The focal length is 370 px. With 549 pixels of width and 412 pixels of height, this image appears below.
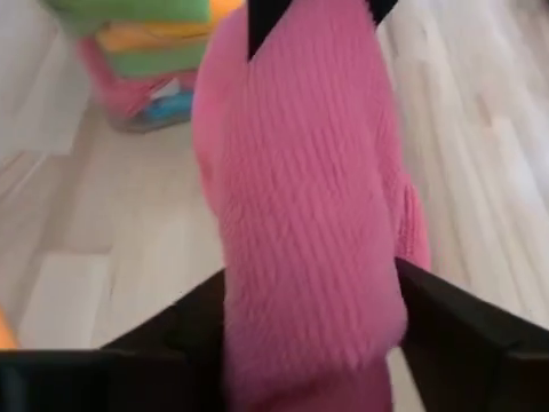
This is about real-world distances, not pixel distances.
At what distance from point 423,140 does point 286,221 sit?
302 mm

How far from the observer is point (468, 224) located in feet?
0.960

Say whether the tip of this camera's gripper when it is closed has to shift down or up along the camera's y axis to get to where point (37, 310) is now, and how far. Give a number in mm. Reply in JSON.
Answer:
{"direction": "down", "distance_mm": 43}

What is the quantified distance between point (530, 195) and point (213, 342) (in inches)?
13.56

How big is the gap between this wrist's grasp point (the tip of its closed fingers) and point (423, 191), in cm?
22.6

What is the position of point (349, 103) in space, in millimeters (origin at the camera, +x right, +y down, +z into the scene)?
(15, -21, 75)

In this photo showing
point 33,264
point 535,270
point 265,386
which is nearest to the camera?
point 265,386

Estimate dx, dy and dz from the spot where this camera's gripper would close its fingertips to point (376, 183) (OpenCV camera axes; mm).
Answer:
(6, -24, -33)

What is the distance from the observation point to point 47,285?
0.764 ft

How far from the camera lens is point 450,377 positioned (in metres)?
0.077

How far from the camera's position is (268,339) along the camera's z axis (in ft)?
0.224

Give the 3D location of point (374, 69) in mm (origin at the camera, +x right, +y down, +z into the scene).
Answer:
(22, -30, 80)

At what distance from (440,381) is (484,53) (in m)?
0.444

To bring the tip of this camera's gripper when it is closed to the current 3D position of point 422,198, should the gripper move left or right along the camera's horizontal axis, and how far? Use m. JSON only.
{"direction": "right", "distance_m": 0.107}

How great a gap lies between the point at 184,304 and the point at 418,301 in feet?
0.179

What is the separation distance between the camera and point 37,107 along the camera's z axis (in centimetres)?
29.9

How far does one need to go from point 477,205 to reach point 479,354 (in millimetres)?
273

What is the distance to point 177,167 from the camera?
28.7cm

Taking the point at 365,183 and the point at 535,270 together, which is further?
the point at 535,270

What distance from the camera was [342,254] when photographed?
0.069 meters

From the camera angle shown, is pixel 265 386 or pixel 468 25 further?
pixel 468 25

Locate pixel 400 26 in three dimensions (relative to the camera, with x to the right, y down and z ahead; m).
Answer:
(0.144, -0.203, 0.415)

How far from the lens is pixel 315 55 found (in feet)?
0.245

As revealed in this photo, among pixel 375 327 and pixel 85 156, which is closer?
pixel 375 327

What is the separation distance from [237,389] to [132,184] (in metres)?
0.232

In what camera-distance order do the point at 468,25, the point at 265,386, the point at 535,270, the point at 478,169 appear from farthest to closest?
1. the point at 468,25
2. the point at 478,169
3. the point at 535,270
4. the point at 265,386

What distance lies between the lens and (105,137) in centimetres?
29.2
